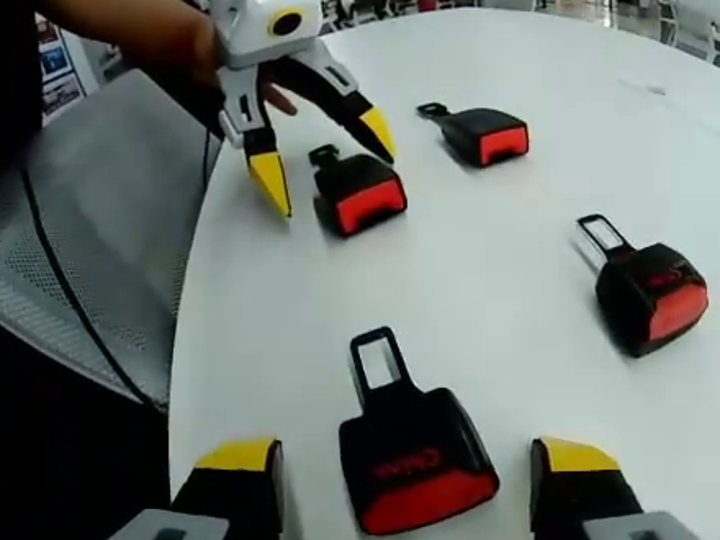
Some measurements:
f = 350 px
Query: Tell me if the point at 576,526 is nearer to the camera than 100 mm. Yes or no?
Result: yes
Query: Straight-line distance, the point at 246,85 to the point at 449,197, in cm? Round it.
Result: 18 cm
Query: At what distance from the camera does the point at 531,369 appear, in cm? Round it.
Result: 13 cm
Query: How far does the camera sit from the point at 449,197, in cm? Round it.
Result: 24 cm
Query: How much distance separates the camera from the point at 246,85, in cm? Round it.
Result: 23 cm
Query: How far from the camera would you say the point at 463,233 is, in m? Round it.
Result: 0.21 m
